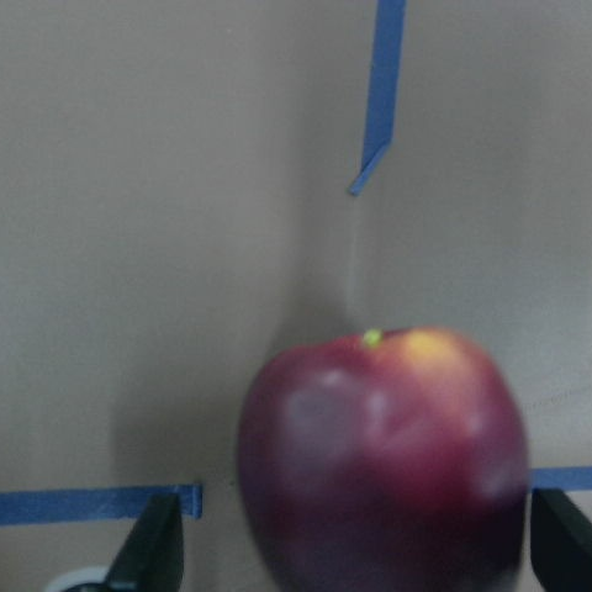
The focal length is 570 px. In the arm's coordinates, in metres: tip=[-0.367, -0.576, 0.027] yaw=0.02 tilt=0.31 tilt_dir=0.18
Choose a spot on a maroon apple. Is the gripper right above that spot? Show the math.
Maroon apple: pixel (385, 461)
Spot straight below the gripper: (352, 503)
Error right in the image ~ 0.007 m
Error up in the image ~ 0.014 m
Image right, in the arm's axes = (cos(yaw), sin(yaw)) = (cos(0.02), sin(0.02)) = (1.000, 0.020)
Image up, in the arm's axes = (-sin(yaw), cos(yaw)) = (-0.020, 1.000)
Move = error right * image right + error up * image up = 0.007 * (1.000, 0.020) + 0.014 * (-0.020, 1.000) = (0.007, 0.014) m
Goal = tip + move = (-0.367, -0.576) + (0.007, 0.014) = (-0.360, -0.562) m
Length of the move = sqrt(0.007**2 + 0.014**2) = 0.016 m
Lined up (within 0.02 m)? 0.016 < 0.02, so yes
